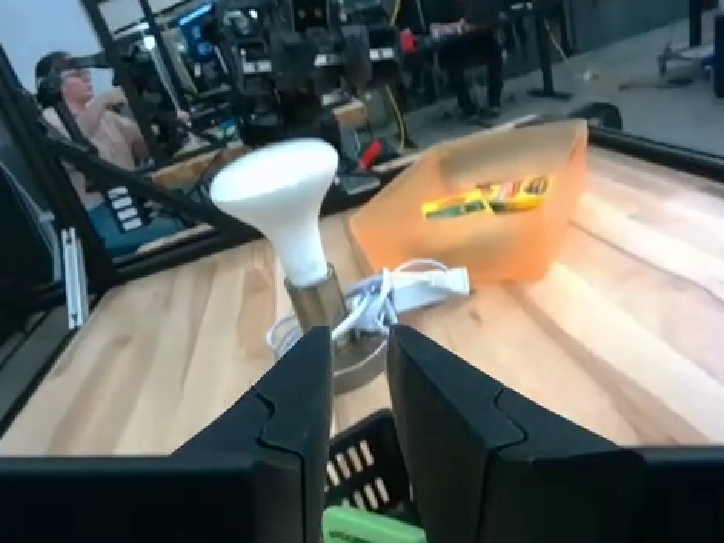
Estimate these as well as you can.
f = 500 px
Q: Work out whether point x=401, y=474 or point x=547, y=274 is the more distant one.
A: Point x=547, y=274 sits farther back.
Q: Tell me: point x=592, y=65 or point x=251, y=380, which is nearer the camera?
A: The closer one is point x=251, y=380.
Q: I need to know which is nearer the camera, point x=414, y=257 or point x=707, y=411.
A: That would be point x=707, y=411.
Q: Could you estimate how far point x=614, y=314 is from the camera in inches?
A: About 14.6 in from the camera.
